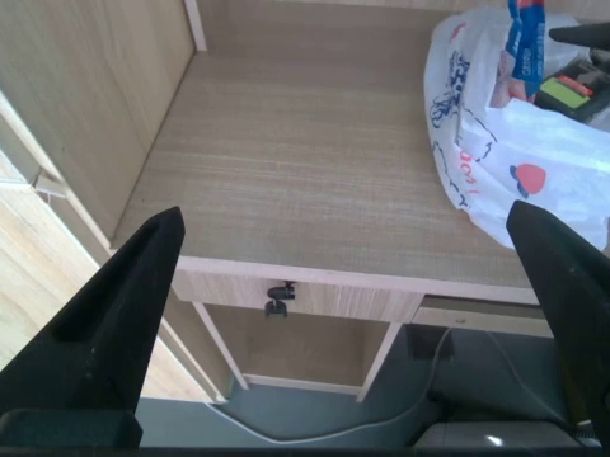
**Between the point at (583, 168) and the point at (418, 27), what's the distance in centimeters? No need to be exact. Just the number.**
40

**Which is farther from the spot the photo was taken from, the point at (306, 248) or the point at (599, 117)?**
point at (599, 117)

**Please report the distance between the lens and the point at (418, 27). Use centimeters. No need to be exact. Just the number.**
62

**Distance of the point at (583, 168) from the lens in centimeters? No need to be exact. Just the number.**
31

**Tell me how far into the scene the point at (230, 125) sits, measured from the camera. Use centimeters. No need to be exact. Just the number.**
49

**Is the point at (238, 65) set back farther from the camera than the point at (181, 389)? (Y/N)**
N

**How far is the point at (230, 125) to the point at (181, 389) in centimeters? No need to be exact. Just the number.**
57

